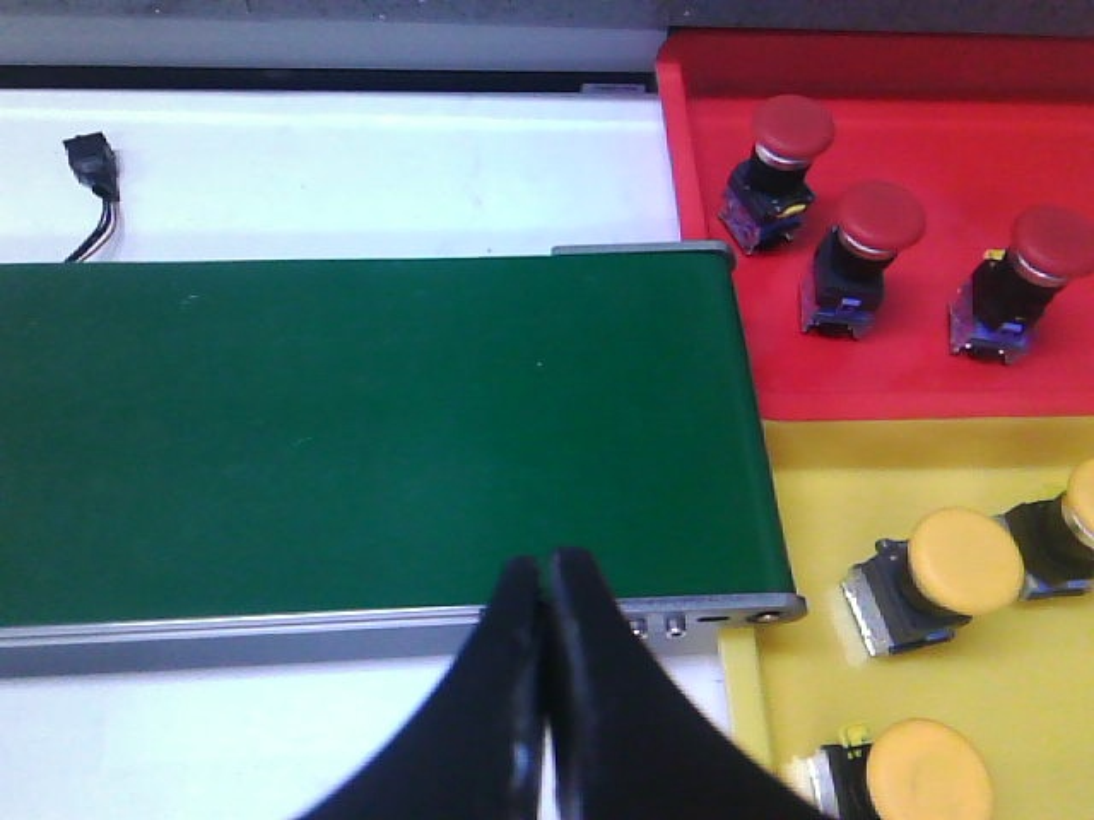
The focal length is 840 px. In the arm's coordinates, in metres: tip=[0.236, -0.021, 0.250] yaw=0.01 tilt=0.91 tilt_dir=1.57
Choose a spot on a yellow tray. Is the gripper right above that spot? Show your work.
Yellow tray: pixel (855, 530)
Spot straight below the gripper: (551, 809)
Offset right in the picture ≈ 0.136 m
Offset up in the picture ≈ 0.110 m
Picture right, in the arm's axes = (cos(yaw), sin(yaw)) = (cos(0.01), sin(0.01)) = (1.000, 0.010)
Picture up, in the arm's axes = (-sin(yaw), cos(yaw)) = (-0.010, 1.000)
Move = offset right × picture right + offset up × picture up = 0.136 × (1.000, 0.010) + 0.110 × (-0.010, 1.000) = (0.135, 0.111) m
Goal = tip + move = (0.236, -0.021) + (0.135, 0.111) = (0.371, 0.090) m
Length of the move = √(0.135² + 0.111²) = 0.175 m
Lined up (within 0.02 m)? 0.175 ≥ 0.02, so no
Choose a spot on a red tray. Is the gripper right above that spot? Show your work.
Red tray: pixel (889, 368)
Spot straight below the gripper: (551, 809)
Offset right in the picture ≈ 0.169 m
Offset up in the picture ≈ 0.193 m
Picture right, in the arm's axes = (cos(yaw), sin(yaw)) = (cos(0.01), sin(0.01)) = (1.000, 0.010)
Picture up, in the arm's axes = (-sin(yaw), cos(yaw)) = (-0.010, 1.000)
Move = offset right × picture right + offset up × picture up = 0.169 × (1.000, 0.010) + 0.193 × (-0.010, 1.000) = (0.167, 0.195) m
Goal = tip + move = (0.236, -0.021) + (0.167, 0.195) = (0.403, 0.174) m
Length of the move = √(0.167² + 0.195²) = 0.257 m
Lined up (within 0.02 m)? 0.257 ≥ 0.02, so no
